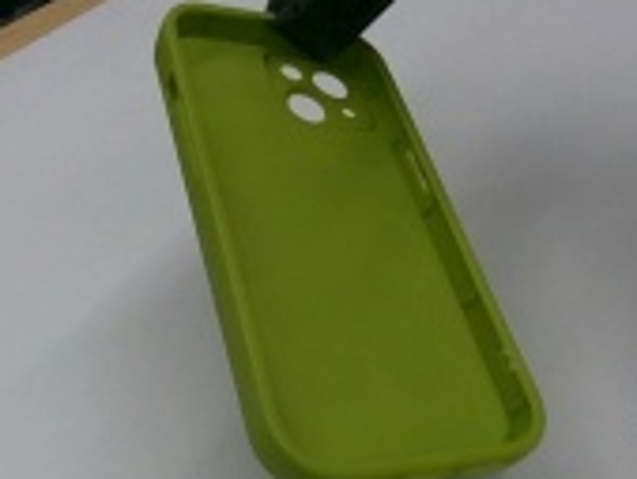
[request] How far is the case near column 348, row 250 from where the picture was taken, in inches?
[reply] The camera is 8.9 inches from the case near column 348, row 250.
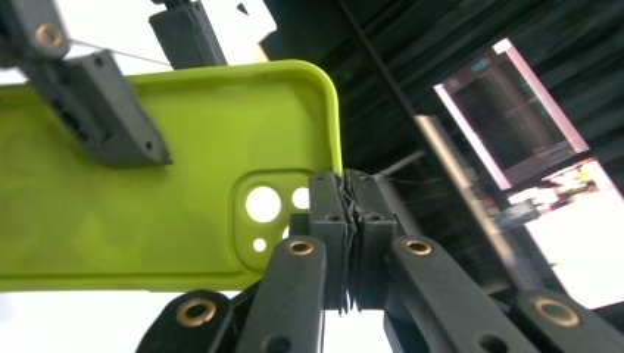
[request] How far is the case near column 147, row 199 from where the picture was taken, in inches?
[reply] The camera is 4.0 inches from the case near column 147, row 199.
